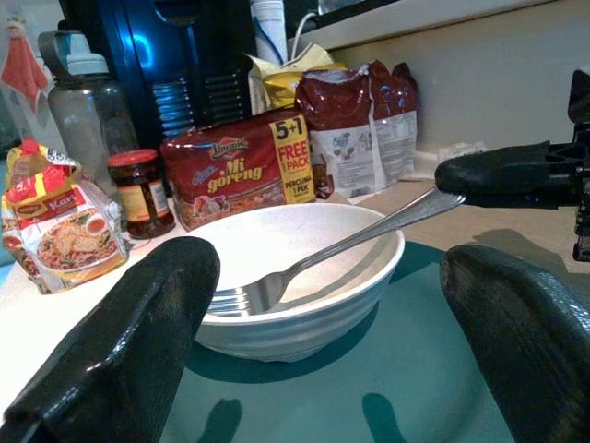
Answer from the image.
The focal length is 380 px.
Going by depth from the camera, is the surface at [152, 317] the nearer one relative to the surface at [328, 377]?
Yes.
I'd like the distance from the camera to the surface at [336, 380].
8.0 inches.
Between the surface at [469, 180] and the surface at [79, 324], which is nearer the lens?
The surface at [79, 324].
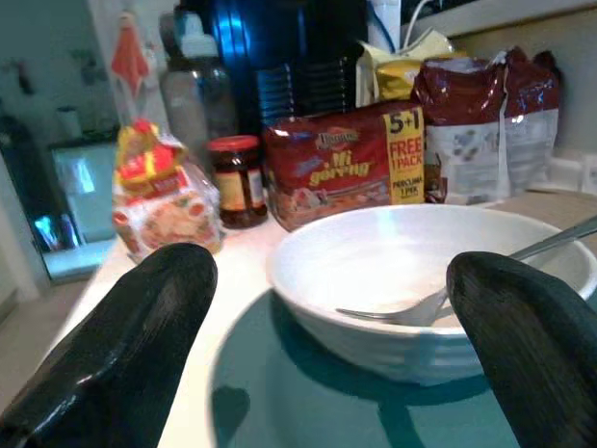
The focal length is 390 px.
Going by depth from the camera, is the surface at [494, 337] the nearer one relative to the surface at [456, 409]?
Yes.
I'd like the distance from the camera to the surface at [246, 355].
8.3 inches.
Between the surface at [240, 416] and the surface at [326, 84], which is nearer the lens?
The surface at [240, 416].
